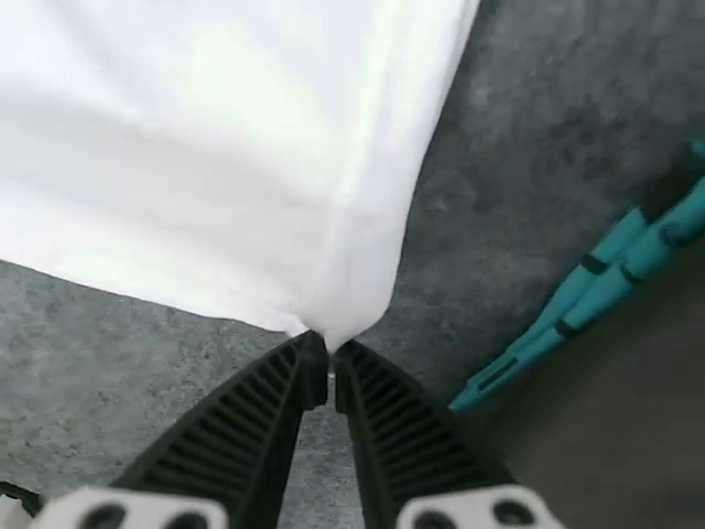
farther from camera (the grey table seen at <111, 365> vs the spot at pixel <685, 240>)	The grey table seen at <111, 365>.
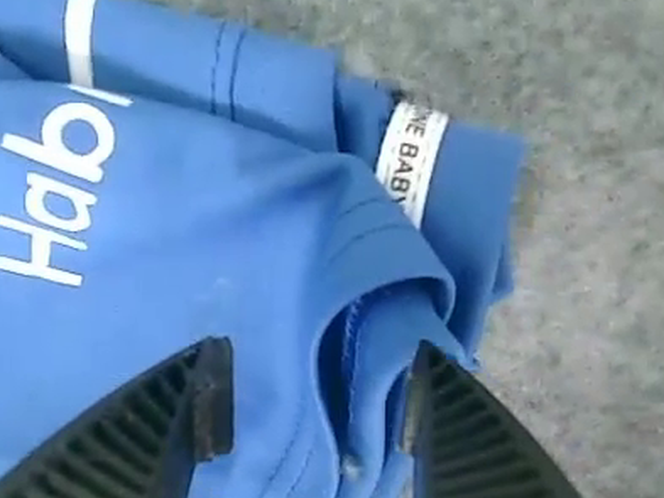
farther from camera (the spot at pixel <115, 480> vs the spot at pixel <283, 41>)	The spot at pixel <283, 41>.
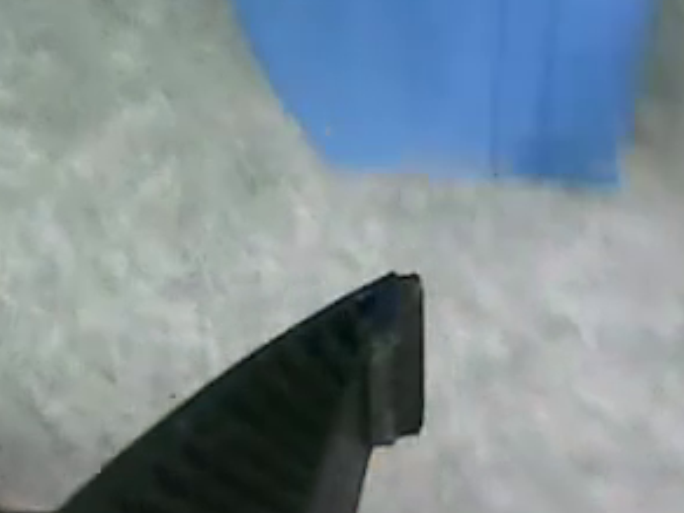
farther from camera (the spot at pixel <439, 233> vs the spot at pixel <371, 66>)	The spot at pixel <439, 233>.
